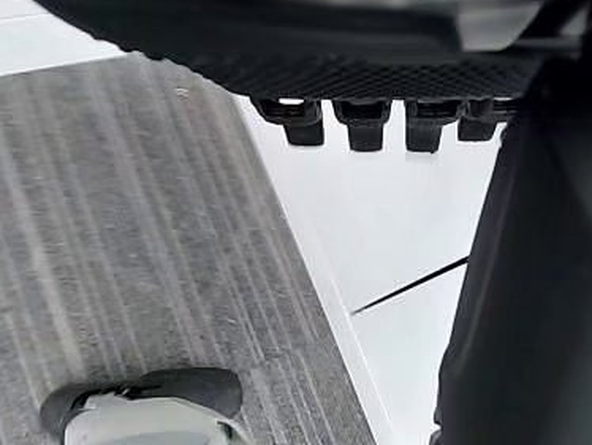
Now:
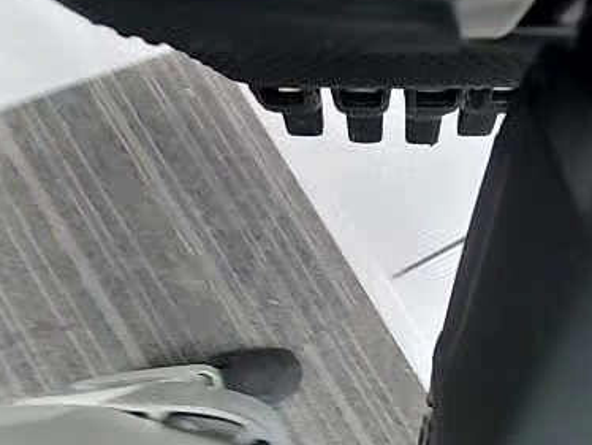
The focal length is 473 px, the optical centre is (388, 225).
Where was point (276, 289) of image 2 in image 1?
[234, 306]
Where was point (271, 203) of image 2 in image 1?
[246, 217]
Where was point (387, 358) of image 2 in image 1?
[337, 398]
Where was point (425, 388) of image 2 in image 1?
[372, 437]
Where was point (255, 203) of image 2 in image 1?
[230, 214]
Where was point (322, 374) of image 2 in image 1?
[265, 404]
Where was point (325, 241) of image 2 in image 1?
[295, 264]
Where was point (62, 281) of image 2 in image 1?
[12, 261]
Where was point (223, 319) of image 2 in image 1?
[171, 328]
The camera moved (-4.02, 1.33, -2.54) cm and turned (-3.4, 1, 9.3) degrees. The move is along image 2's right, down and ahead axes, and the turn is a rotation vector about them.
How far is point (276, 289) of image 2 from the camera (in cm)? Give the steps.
In image 1: (234, 306)
Lens distortion: small
With the camera's turn undone = (234, 306) rotated by (3.4, -1, -9.3) degrees = (239, 302)
Parallax in x = 239 − 276 = -37 px
Pixels from centre = 239 − 388 = -149 px
Depth = (focal length × move right − pixels from centre × move ahead) / parallax = (473 × (-4.02) − (-149) × (-2.54)) / (-37) = (-1901.46 − 378.46) / (-37) = -2279.92 / (-37) = 61.6 cm
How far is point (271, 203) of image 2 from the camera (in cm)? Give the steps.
In image 1: (246, 217)
Lens distortion: small
With the camera's turn undone = (246, 217) rotated by (3.4, -1, -9.3) degrees = (235, 213)
Parallax in x = 235 − 271 = -36 px
Pixels from centre = 235 − 388 = -153 px
Depth = (focal length × move right − pixels from centre × move ahead) / parallax = (473 × (-4.02) − (-153) × (-2.54)) / (-36) = (-1901.46 − 388.62) / (-36) = -2290.08 / (-36) = 63.6 cm
